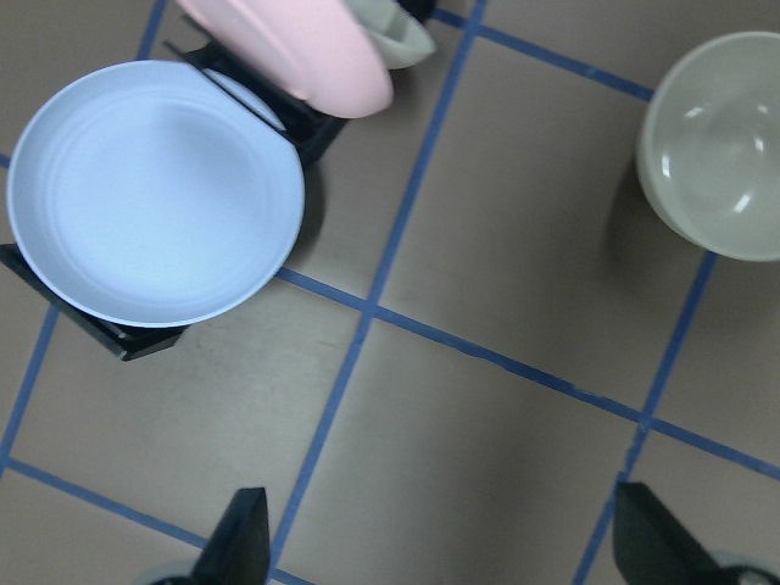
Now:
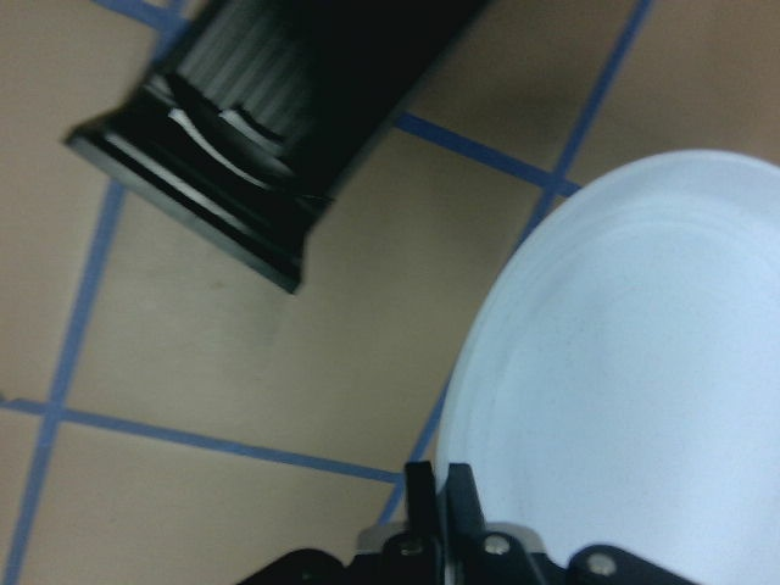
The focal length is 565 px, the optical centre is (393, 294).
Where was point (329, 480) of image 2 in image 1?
[158, 541]
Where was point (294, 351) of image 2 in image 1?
[131, 418]
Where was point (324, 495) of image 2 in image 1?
[154, 555]
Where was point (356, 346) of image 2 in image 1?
[178, 418]
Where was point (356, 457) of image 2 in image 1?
[180, 521]
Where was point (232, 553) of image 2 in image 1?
out of view
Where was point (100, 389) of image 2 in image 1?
out of view
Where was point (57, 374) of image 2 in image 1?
out of view
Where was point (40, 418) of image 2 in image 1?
out of view
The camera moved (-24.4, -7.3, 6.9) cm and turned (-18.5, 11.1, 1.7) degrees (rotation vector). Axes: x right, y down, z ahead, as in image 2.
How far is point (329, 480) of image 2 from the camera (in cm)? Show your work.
Same point in image 1: (158, 541)
Lens distortion: small
Corrected for the turn = (158, 541) rotated by (18.5, -11.1, -1.7) degrees = (50, 366)
Shift in x = 50 − 329 = -279 px
Pixels from centre = 50 − 393 = -343 px
Depth = (focal length × move right − pixels from centre × move ahead) ÷ shift = (565 × (-24.4) − (-343) × 6.9) ÷ (-279) = (-13786 − (-2366.7)) ÷ (-279) = -11419.3 ÷ (-279) = 40.9 cm
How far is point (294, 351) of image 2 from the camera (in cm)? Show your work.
Same point in image 1: (131, 418)
Lens distortion: small
Corrected for the turn = (131, 418) rotated by (18.5, -11.1, -1.7) degrees = (-8, 247)
Shift in x = -8 − 294 = -302 px
Pixels from centre = -8 − 393 = -401 px
Depth = (focal length × move right − pixels from centre × move ahead) ÷ shift = (565 × (-24.4) − (-401) × 6.9) ÷ (-302) = (-13786 − (-2766.9)) ÷ (-302) = -11019.1 ÷ (-302) = 36.5 cm
